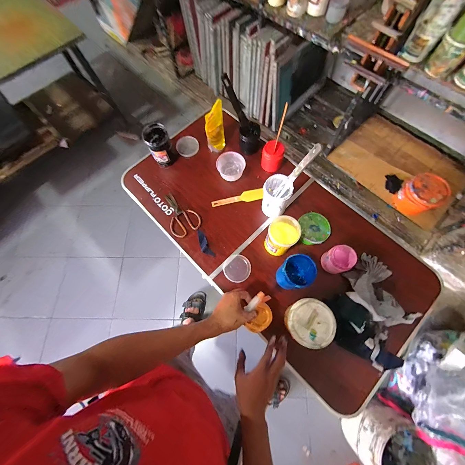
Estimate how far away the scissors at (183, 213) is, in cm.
85.3
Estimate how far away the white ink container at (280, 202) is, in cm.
78.5
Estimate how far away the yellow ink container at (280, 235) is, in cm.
71.8
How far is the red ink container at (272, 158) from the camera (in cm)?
85.7
